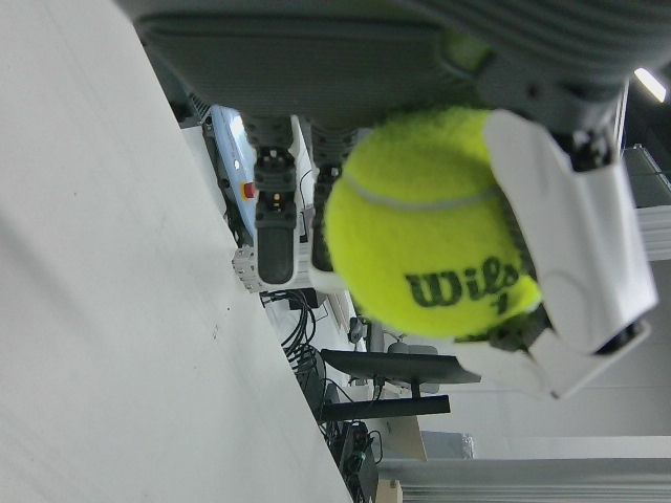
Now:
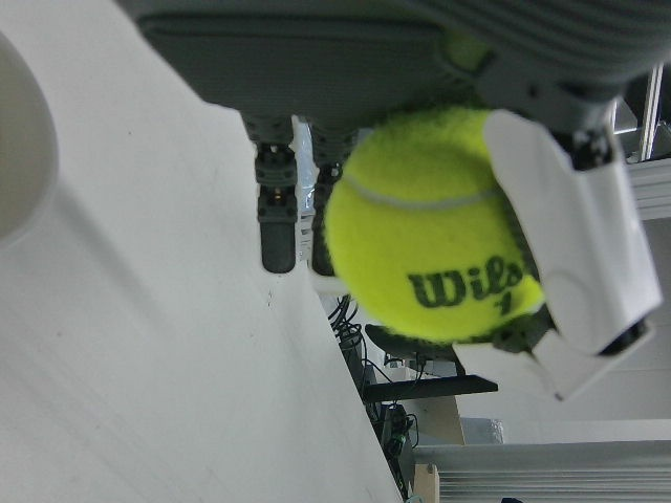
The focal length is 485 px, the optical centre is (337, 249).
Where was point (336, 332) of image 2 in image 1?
[291, 356]
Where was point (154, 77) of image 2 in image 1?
[103, 139]
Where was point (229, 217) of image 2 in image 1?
[176, 259]
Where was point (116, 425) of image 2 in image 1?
[51, 459]
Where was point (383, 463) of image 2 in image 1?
[338, 482]
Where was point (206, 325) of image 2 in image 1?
[146, 361]
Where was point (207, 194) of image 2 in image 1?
[153, 240]
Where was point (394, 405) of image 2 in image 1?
[357, 422]
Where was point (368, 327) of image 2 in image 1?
[324, 351]
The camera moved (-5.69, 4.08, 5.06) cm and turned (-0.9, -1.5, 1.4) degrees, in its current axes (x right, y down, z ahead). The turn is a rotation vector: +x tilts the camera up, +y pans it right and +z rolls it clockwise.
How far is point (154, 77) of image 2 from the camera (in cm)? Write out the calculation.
Same point in image 1: (103, 139)
Lens distortion: small
Without the rotation = (103, 139) rotated by (0.9, 1.5, -1.4) degrees = (115, 138)
Shift in y = 138 - 77 = 61 px
Pixels from centre = 138 - 249 = -111 px
Depth = (focal length * move down - pixels from centre * move ahead) / shift = (485 * 4.08 - (-111) * 5.06) / 61 = (1978.8 - (-561.66)) / 61 = 2540.46 / 61 = 41.6 cm
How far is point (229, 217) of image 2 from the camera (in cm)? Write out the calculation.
Same point in image 1: (176, 259)
Lens distortion: small
Without the rotation = (176, 259) rotated by (0.9, 1.5, -1.4) degrees = (190, 255)
Shift in x = 190 - 229 = -39 px
Pixels from centre = 190 - 337 = -147 px
Depth = (focal length * move right - pixels from centre * move ahead) / shift = (485 * (-5.69) - (-147) * 5.06) / (-39) = (-2759.65 - (-743.82)) / (-39) = -2015.83 / (-39) = 51.7 cm
